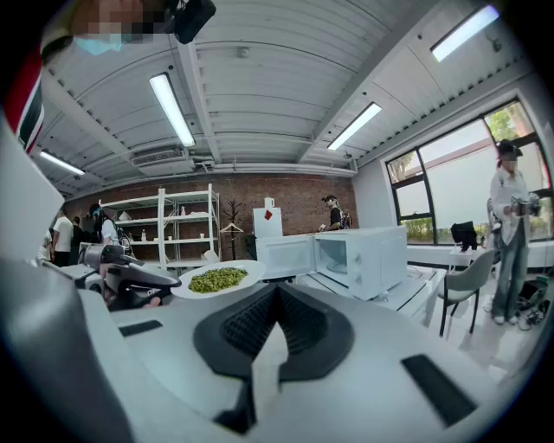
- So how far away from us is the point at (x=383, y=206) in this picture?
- 2.60m
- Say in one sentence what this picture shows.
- A wide-angle view of a bright room shows a plate of chopped green food held near a white microwave with its door open, with shelves and several people in the background.
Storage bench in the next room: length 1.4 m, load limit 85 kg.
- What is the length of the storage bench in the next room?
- The storage bench is 1.4 m long.
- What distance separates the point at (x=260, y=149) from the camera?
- 2.64m
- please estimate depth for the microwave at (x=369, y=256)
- 0.35m
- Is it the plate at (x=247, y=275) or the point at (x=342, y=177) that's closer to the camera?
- The plate at (x=247, y=275)
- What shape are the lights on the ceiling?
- They are long, narrow rectangles.
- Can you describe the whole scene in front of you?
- You are in a bright room with a white ceiling, strip lights, a brick back wall and large windows on the right. A plate of green food is held by a gripper on the left, near an open white microwave on a white table. White shelves stand at the back, and several people are standing around the room, with a grey chair on the right.
